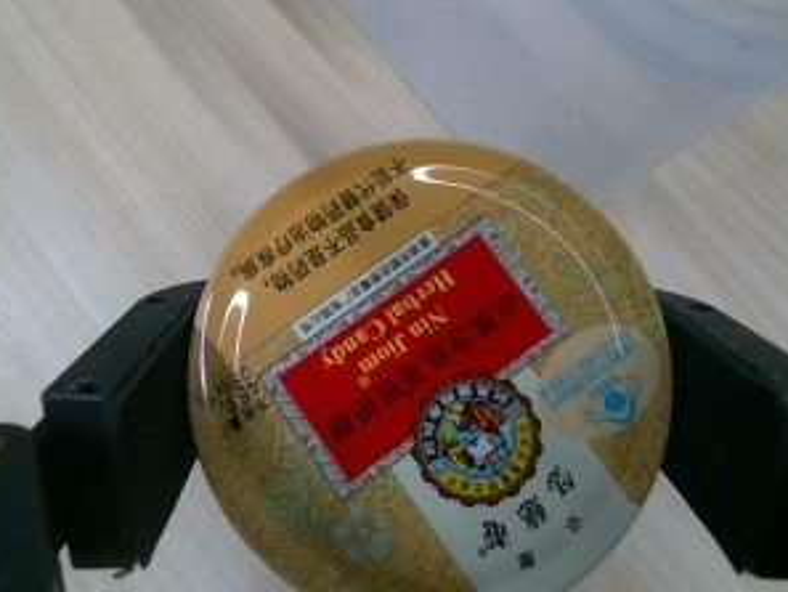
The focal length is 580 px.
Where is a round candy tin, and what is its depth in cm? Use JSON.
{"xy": [433, 386], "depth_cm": 7.1}
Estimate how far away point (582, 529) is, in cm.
6.9
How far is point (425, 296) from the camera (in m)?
0.072
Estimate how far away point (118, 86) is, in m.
0.197
